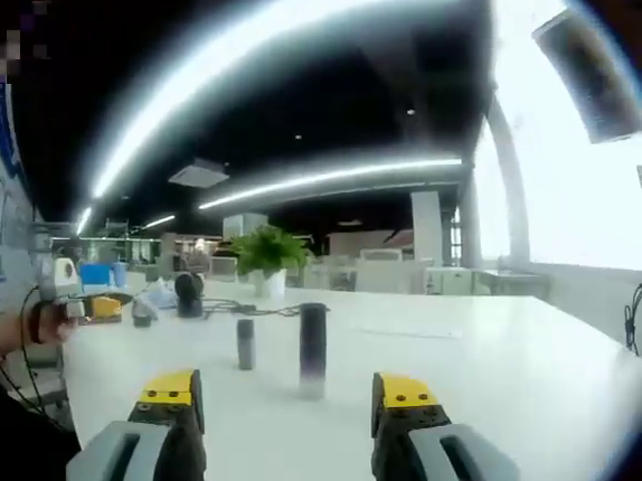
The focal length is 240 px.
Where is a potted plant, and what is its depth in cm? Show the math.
Pixel: (267, 251)
Endpoints: (237, 238), (284, 272)
Size in the image = sqrt((284 - 237)**2 + (272 - 238)**2) = 58 px
Real size ~ 25.5 cm
Depth = focal length * real size / size in the image = 240 * 25.5 / 58 = 105.5 cm
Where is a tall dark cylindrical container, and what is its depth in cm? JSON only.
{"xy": [312, 332], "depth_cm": 26.1}
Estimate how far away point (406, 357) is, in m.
0.362
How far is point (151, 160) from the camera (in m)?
3.080
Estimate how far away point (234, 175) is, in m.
4.040
